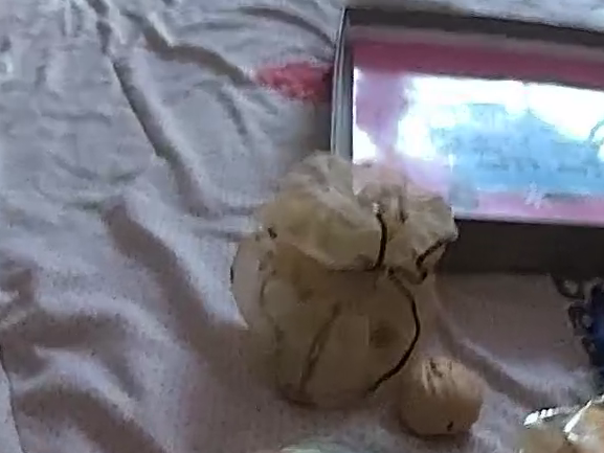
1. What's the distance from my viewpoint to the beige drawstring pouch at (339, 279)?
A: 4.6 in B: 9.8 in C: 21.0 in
B
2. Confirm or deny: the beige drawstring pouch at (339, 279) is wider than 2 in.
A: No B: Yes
B
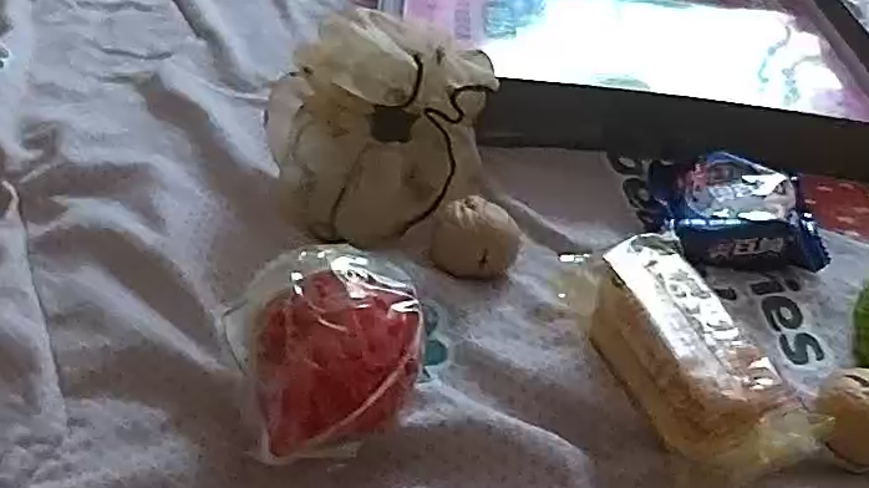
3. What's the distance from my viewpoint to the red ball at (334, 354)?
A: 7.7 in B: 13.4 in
A
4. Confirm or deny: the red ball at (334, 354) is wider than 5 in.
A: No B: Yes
A
